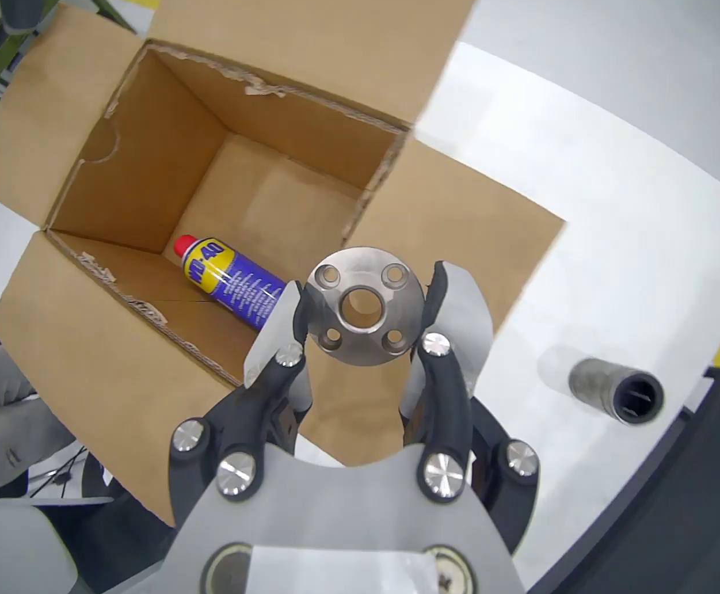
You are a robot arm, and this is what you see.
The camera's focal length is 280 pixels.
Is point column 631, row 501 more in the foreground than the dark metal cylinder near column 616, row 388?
no
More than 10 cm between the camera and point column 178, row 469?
no
